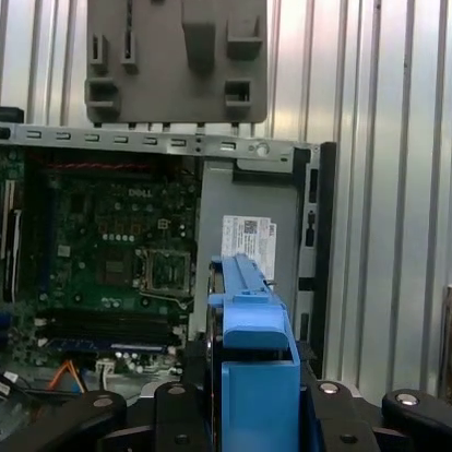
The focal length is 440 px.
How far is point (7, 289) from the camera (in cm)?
41.1
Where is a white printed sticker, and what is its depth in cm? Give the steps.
Pixel: (249, 236)
Edges: (221, 246), (276, 249)
Size in the image = √((276 − 221)² + (249 − 246)²) = 55 px
Physical size ≈ 4.3 cm
Depth = focal length × physical size ÷ size in the image = 440 × 4.3 ÷ 55 = 34.4 cm
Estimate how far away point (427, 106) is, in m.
0.513
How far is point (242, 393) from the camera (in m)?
0.115
